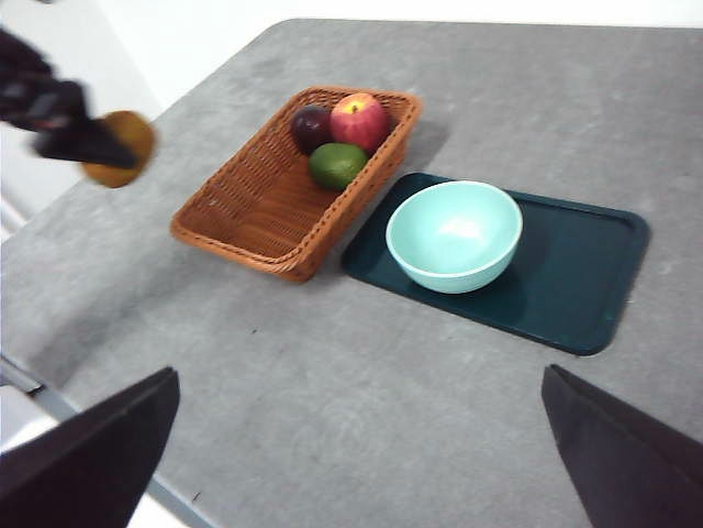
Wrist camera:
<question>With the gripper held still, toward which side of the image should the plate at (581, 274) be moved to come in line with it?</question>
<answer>left</answer>
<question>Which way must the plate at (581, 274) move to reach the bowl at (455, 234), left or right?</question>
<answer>left</answer>
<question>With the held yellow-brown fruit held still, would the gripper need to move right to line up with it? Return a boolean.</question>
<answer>False</answer>
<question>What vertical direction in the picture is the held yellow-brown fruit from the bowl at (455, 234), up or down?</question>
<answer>up</answer>
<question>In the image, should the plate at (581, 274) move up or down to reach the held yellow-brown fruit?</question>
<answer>up</answer>
